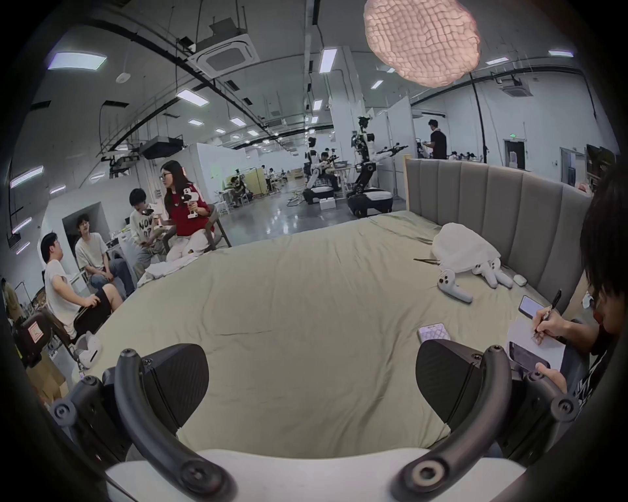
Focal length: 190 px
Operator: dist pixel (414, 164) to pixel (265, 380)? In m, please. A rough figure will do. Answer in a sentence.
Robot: The Euclidean distance from pixel (414, 164) to pixel (265, 380) measures 1.24 m.
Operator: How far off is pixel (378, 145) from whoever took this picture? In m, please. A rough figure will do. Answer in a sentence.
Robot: Pixel (378, 145) is at a depth of 3.48 m.
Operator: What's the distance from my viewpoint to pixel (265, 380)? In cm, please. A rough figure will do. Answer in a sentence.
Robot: From where the picture was taken, pixel (265, 380) is about 34 cm away.
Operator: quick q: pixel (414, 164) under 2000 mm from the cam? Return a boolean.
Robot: true
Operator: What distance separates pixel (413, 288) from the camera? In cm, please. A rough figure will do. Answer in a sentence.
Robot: From the lens, pixel (413, 288) is about 52 cm away.
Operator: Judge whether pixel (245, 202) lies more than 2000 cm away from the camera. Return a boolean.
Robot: false
